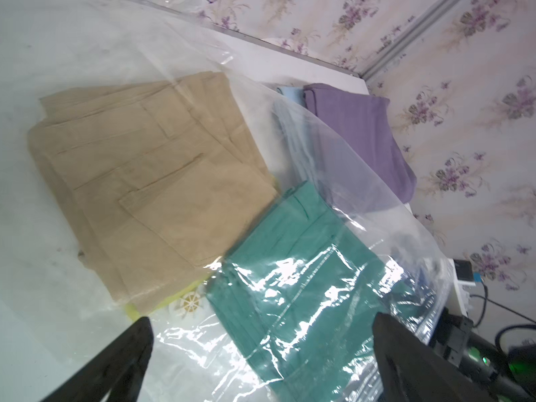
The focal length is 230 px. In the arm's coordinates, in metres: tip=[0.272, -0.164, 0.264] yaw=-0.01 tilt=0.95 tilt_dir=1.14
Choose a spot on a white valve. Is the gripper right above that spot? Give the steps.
White valve: pixel (191, 303)
Spot straight below the gripper: (173, 302)
Offset right in the picture ≈ 0.023 m
Offset up in the picture ≈ -0.002 m
Picture right, in the arm's axes = (cos(yaw), sin(yaw)) = (cos(-0.01), sin(-0.01)) = (1.000, -0.010)
Picture up, in the arm's axes = (-sin(yaw), cos(yaw)) = (0.010, 1.000)
Move = offset right * picture right + offset up * picture up = 0.023 * (1.000, -0.010) + (-0.002) * (0.010, 1.000) = (0.023, -0.002) m
New position = tip + move = (0.272, -0.164) + (0.023, -0.002) = (0.295, -0.166) m
Distance to move = sqrt(0.023^2 + (-0.002)^2) = 0.023 m
Lined up (within 0.02 m)? 0.023 >= 0.02, so no
